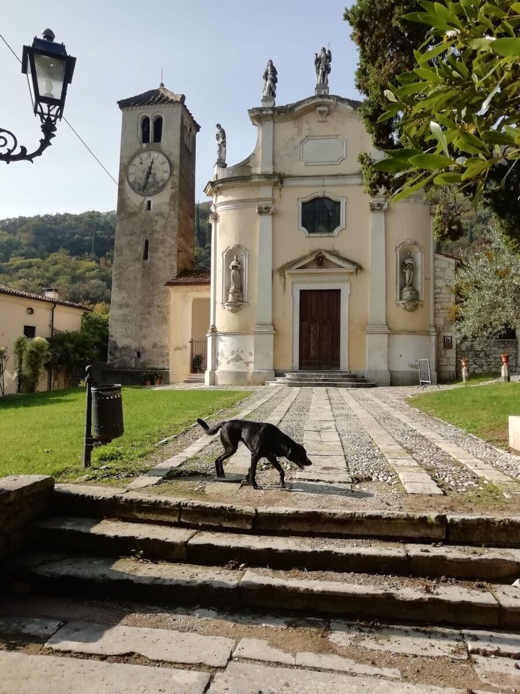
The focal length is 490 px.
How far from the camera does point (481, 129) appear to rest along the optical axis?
87.1 inches

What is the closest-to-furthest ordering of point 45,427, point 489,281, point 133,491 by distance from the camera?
point 133,491, point 45,427, point 489,281

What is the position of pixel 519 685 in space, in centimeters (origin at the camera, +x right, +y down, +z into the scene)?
(116, 151, 219)

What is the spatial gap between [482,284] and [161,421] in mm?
11726

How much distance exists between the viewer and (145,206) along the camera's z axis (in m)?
23.3

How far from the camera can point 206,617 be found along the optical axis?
2740 millimetres

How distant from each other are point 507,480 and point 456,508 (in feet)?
3.45

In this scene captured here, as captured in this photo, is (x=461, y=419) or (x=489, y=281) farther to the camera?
(x=489, y=281)

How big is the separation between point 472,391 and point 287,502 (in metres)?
8.91

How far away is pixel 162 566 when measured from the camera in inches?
125

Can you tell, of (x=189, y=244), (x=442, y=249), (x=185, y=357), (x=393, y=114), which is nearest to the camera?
(x=393, y=114)

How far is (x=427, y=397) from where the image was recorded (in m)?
11.6

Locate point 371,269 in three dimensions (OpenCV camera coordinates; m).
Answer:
(3.85, -2.69, 16.95)

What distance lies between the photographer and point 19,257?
49.1m

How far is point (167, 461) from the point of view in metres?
5.07

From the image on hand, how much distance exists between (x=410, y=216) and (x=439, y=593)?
15.9 m

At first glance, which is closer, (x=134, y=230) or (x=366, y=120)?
(x=366, y=120)

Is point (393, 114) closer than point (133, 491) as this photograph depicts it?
Yes

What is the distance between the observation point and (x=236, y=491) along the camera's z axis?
160 inches

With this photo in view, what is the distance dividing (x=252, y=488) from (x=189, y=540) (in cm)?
100

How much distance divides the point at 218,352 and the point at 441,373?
7.99m

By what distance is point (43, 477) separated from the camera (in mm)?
3754

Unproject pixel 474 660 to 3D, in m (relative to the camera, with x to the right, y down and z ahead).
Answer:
(1.04, 1.52, 2.38)
